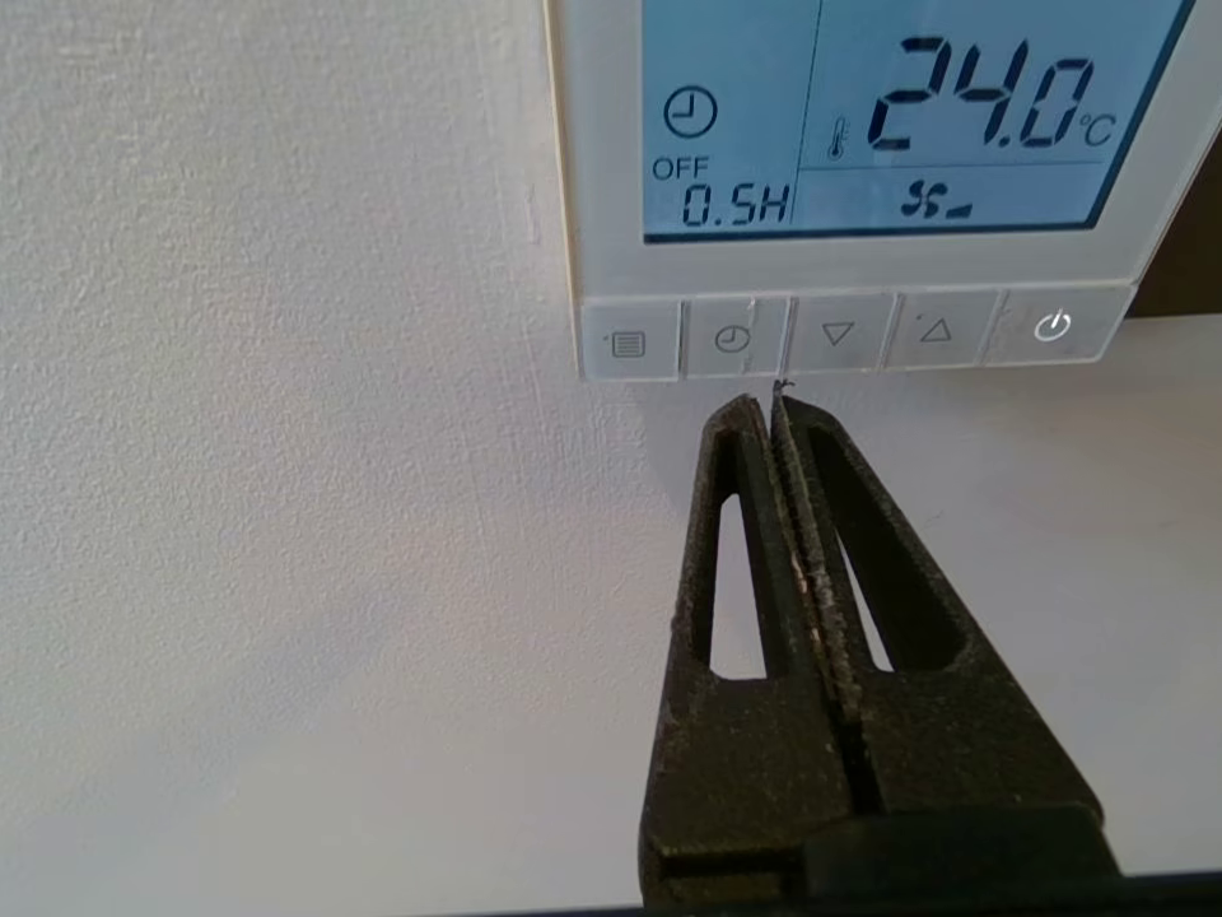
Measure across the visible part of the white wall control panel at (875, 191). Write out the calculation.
Real size ≈ 8.3 cm
Edge pixels: (563, 191), (1188, 191)
Apparent size = 1188 - 563 = 625 px
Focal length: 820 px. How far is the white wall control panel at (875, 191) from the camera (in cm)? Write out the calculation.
Distance = focal length * real size / apparent size = 820 * 8.3 / 625 = 10.9 cm
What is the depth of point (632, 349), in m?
0.116
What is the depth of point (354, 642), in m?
0.199
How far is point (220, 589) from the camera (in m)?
0.180
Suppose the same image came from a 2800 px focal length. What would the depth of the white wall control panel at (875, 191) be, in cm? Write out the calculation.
Distance = focal length * real size / apparent size = 2800 * 8.3 / 625 = 37.2 cm
